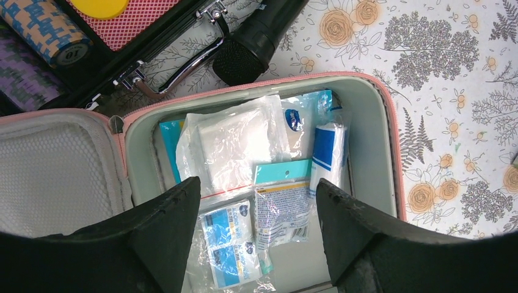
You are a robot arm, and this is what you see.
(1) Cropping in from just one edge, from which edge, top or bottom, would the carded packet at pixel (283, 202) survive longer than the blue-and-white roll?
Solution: Top
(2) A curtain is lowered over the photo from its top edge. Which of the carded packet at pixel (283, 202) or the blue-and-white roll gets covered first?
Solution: The blue-and-white roll
